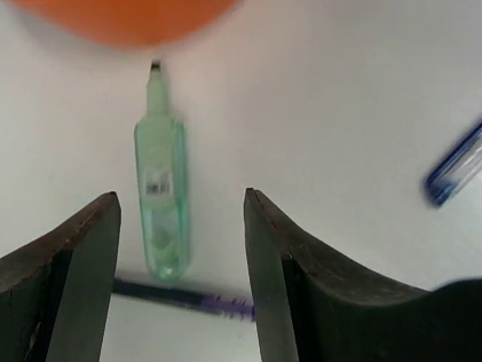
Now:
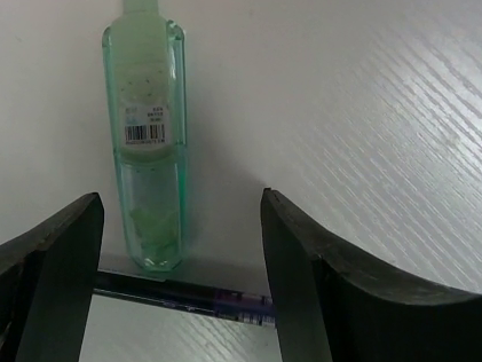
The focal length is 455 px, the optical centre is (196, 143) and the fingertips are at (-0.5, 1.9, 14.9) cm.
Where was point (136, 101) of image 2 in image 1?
[153, 168]
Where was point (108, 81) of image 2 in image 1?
[137, 157]
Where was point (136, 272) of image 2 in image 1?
[151, 282]
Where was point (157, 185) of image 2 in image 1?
[166, 222]
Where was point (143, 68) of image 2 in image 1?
[157, 147]
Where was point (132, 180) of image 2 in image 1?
[150, 219]
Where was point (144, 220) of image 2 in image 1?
[158, 245]
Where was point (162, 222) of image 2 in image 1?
[169, 246]
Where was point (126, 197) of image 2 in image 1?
[147, 230]
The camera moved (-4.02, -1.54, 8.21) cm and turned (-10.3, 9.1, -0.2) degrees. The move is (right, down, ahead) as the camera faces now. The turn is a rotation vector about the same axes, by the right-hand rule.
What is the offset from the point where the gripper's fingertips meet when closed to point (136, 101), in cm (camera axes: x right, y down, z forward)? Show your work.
Same point in image 1: (153, 168)
Lens distortion: small
Corrected for the turn = (153, 168) rotated by (10.3, -9.1, 0.2) degrees = (78, 85)
Parallax in x = 78 − 136 = -58 px
Pixels from centre = 78 − 196 = -118 px
Depth = (focal length × move right − pixels from centre × move ahead) / parallax = (455 × (-4.02) − (-118) × 8.21) / (-58) = (-1829.1 − (-968.78)) / (-58) = -860.32 / (-58) = 14.8 cm
Right of the camera = (x − centre x) × depth / focal length = (136 − 196) × 14.8 / 455 = -2.0 cm
Down from the camera = (y − centre y) × depth / focal length = (101 − 143) × 14.8 / 455 = -1.4 cm
From the fingertips = (right, down, depth) − fingertips = (-2.0, -1.4, 14.8) − (-0.5, 1.9, 14.9) = (-1.5, -3.3, -0.1) cm
Is that point where the fingertips would close? no
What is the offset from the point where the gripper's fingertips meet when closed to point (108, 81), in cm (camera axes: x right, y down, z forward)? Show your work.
Same point in image 1: (137, 157)
Lens distortion: small
Corrected for the turn = (137, 157) rotated by (10.3, -9.1, 0.2) degrees = (60, 73)
Parallax in x = 60 − 108 = -48 px
Pixels from centre = 60 − 196 = -136 px
Depth = (focal length × move right − pixels from centre × move ahead) / parallax = (455 × (-4.02) − (-136) × 8.21) / (-48) = (-1829.1 − (-1116.56)) / (-48) = -712.54 / (-48) = 14.8 cm
Right of the camera = (x − centre x) × depth / focal length = (108 − 196) × 14.8 / 455 = -2.9 cm
Down from the camera = (y − centre y) × depth / focal length = (81 − 143) × 14.8 / 455 = -2.0 cm
From the fingertips = (right, down, depth) − fingertips = (-2.9, -2.0, 14.8) − (-0.5, 1.9, 14.9) = (-2.4, -3.9, -0.1) cm
Is that point where the fingertips would close? no
